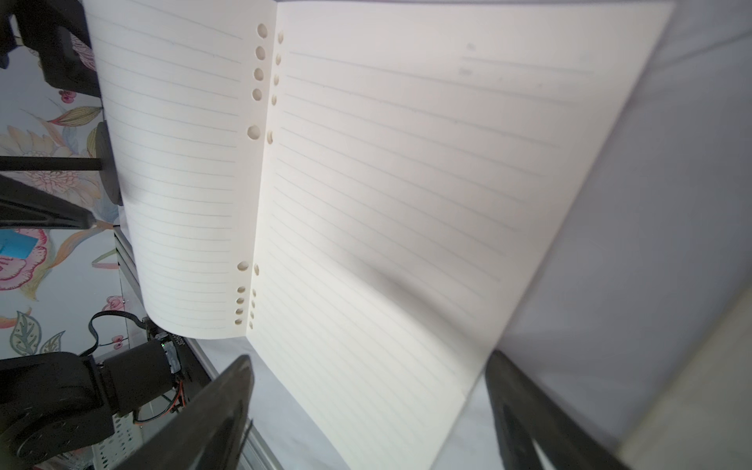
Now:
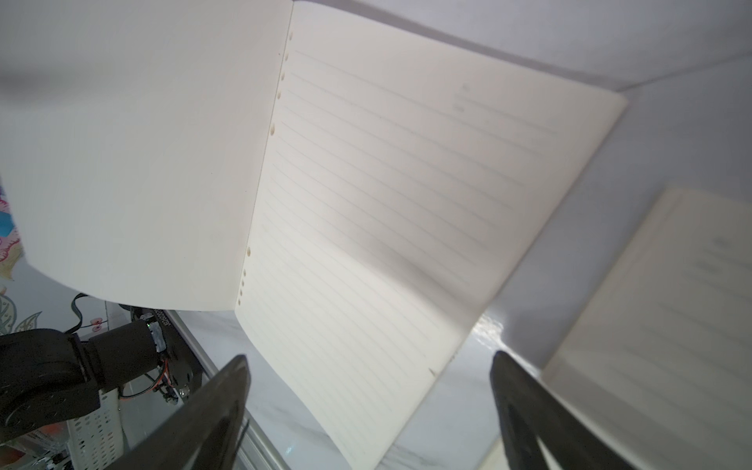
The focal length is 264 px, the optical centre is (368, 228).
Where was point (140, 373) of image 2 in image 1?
[154, 396]
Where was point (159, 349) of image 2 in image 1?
[173, 370]
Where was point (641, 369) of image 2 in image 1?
out of view
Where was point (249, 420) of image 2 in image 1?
[265, 451]
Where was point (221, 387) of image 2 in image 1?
on the gripper
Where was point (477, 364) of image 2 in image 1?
hidden
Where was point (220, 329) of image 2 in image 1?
[233, 352]
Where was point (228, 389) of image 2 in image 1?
on the gripper
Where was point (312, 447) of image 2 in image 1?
out of view
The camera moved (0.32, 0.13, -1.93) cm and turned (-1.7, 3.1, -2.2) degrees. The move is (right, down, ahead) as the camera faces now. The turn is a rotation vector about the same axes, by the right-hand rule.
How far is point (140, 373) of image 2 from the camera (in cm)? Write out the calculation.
In image 1: (154, 396)
Lens distortion: small, but non-square pixels can throw off triangulation
Depth by eye ≈ 31.8 cm
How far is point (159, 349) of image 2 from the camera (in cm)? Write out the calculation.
In image 1: (173, 370)
Lens distortion: small, but non-square pixels can throw off triangulation
Depth by eye ≈ 32.3 cm
